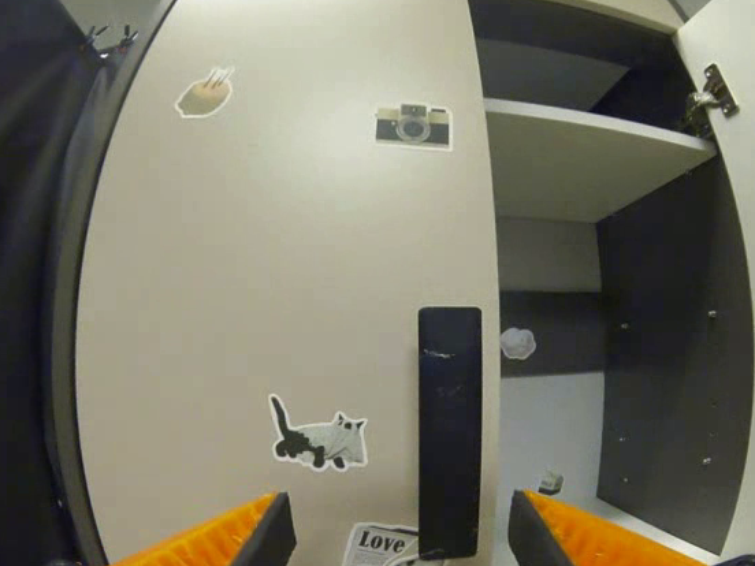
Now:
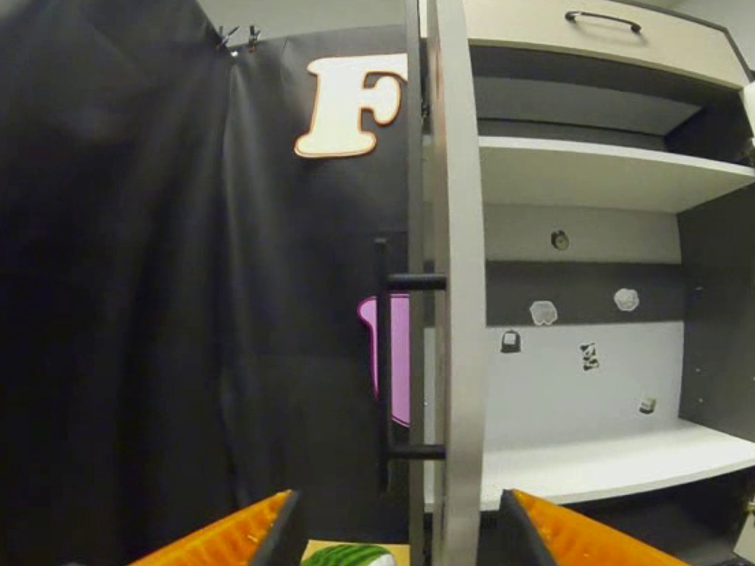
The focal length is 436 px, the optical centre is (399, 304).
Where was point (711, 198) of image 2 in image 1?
[643, 195]
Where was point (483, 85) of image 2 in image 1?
hidden
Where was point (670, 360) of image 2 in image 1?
[584, 425]
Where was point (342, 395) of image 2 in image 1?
hidden
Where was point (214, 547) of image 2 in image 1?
on the gripper
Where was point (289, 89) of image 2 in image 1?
hidden
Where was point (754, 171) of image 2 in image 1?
[702, 142]
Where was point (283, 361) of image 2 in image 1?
hidden
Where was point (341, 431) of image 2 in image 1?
hidden
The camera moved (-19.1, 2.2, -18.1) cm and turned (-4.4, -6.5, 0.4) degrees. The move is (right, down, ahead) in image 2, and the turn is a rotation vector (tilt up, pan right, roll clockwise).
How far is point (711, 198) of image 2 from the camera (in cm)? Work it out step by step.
Match in image 1: (643, 195)
Lens distortion: too large to triangulate
Depth by eye: about 56.8 cm
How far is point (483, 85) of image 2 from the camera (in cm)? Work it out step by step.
Match in image 1: hidden, so can't triangulate
Depth by eye: about 55.8 cm
